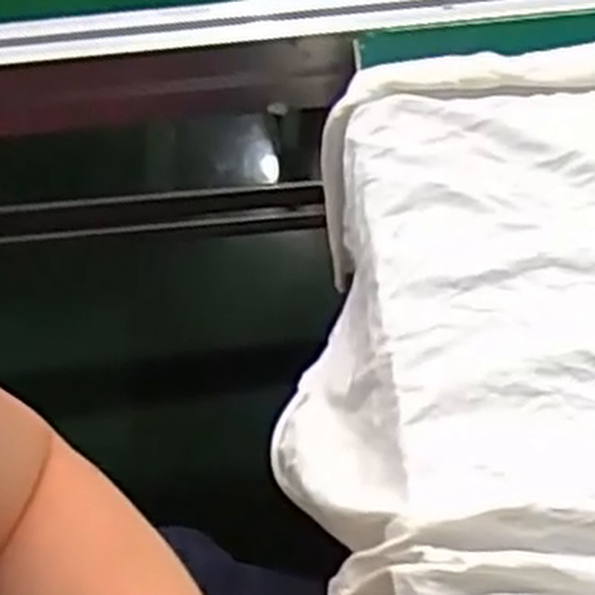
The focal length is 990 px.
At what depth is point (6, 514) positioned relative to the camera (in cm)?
36.7

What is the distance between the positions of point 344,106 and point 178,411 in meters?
0.71

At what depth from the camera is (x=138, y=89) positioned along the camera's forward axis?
0.64m

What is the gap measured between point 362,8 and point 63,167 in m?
1.11

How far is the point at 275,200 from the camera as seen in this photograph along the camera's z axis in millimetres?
1261

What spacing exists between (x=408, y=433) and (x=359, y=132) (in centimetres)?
19.2

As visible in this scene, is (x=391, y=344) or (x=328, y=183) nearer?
(x=391, y=344)

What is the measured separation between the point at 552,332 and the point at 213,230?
0.84 meters

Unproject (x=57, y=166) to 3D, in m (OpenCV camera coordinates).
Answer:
(-0.386, -0.210, 1.635)

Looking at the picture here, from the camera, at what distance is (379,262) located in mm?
514

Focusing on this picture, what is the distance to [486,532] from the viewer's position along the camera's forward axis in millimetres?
412

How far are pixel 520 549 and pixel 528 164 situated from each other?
8.74 inches

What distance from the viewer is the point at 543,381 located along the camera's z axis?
0.46m

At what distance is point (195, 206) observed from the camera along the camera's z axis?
1.27 metres

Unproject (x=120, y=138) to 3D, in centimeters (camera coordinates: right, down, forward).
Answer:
(-28.0, -25.1, 160.7)

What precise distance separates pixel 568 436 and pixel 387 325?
10.4 cm

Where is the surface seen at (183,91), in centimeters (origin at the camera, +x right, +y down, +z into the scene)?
(-7.2, -13.0, 64.1)

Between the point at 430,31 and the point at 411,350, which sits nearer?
the point at 411,350

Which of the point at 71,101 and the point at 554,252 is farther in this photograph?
the point at 71,101

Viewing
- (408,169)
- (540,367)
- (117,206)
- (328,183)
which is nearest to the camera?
(540,367)

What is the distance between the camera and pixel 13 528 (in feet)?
1.21

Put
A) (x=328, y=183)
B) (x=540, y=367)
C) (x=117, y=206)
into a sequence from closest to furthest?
(x=540, y=367) → (x=328, y=183) → (x=117, y=206)

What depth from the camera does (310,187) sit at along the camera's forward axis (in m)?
1.27
